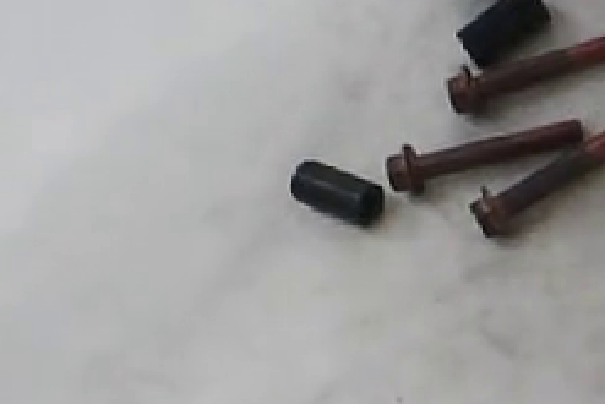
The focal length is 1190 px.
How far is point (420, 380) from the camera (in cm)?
42.7
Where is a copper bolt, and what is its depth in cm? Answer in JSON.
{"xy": [410, 167], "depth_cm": 44.5}
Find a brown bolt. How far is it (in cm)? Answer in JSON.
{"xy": [469, 91], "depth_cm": 44.8}
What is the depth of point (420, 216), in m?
0.453
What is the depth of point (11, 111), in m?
0.564
